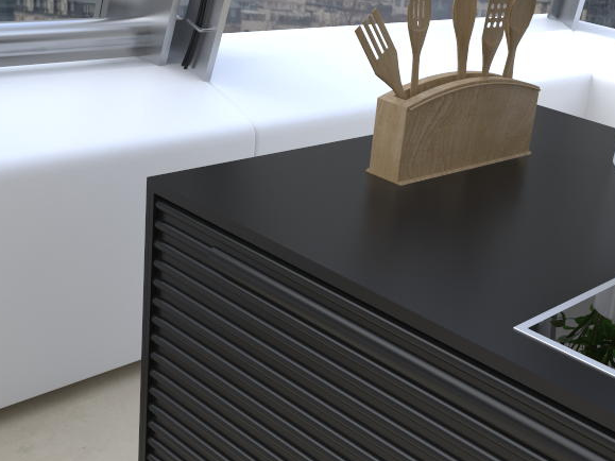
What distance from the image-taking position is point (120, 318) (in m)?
2.37

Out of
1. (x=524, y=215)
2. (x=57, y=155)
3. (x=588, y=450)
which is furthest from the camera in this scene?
(x=57, y=155)

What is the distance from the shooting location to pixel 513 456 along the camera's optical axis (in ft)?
3.26

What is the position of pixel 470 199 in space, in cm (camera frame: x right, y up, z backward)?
(25, 5, -141)

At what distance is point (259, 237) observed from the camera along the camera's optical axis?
1.22 metres

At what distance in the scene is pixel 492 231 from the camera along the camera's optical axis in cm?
129

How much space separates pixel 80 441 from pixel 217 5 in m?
1.13

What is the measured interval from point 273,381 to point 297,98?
4.93ft

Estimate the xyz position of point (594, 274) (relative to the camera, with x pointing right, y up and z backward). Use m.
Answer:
(0.37, -0.06, -1.18)

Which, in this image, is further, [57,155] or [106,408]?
[106,408]

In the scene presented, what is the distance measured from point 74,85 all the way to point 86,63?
17 centimetres

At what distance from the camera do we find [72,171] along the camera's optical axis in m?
2.13

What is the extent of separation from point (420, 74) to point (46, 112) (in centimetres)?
130

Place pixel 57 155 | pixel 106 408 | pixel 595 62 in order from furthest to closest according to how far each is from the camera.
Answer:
pixel 595 62 → pixel 106 408 → pixel 57 155

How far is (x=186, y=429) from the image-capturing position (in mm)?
1444

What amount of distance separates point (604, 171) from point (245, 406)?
2.46 feet

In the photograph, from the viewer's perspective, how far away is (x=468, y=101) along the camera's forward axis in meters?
1.50

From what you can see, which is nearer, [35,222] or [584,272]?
[584,272]

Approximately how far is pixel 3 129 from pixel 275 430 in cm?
115

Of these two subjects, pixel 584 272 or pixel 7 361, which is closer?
pixel 584 272

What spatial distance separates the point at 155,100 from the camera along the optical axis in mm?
2413

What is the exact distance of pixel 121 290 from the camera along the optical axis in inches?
92.2

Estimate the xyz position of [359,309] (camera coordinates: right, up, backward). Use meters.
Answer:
(0.06, -0.09, -1.11)
